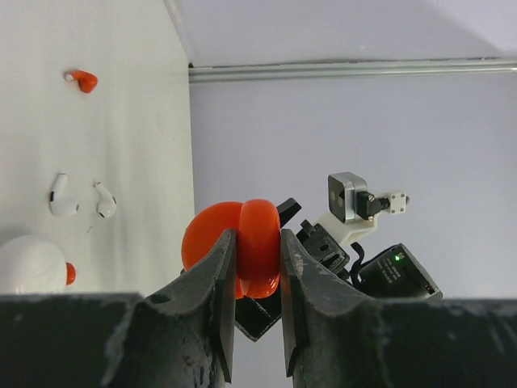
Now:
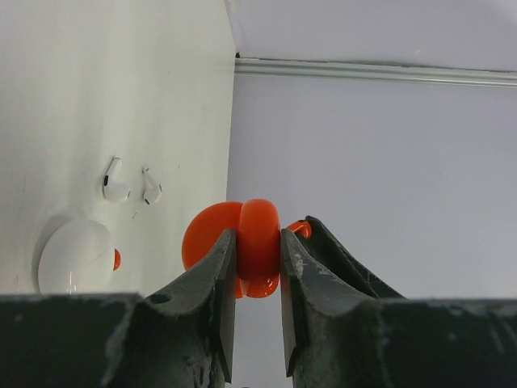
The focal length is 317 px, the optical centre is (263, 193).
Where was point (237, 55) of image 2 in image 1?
[190, 65]
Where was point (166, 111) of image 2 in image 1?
[115, 125]
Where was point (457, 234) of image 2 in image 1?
[420, 216]
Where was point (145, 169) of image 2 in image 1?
[96, 183]
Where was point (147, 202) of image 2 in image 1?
[102, 215]
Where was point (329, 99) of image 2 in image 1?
[285, 99]
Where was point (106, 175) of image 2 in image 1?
[51, 191]
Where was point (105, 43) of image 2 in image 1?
[35, 61]
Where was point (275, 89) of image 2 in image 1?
[231, 95]
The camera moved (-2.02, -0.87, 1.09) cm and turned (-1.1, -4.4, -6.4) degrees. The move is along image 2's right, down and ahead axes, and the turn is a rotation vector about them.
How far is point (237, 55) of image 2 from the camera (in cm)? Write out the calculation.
In image 1: (190, 65)
Lens distortion: small
With the camera's turn undone = (190, 65) rotated by (1.1, 4.4, 6.4) degrees = (230, 54)
Parallax in x = 230 - 237 = -7 px, too small to triangulate
Depth by eye ≈ 81.4 cm
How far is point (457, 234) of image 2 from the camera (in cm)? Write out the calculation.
In image 1: (420, 216)
Lens distortion: small
With the camera's turn undone = (420, 216) rotated by (1.1, 4.4, 6.4) degrees = (448, 230)
Parallax in x = 448 - 457 = -9 px, too small to triangulate
Depth by eye ≈ 80.9 cm
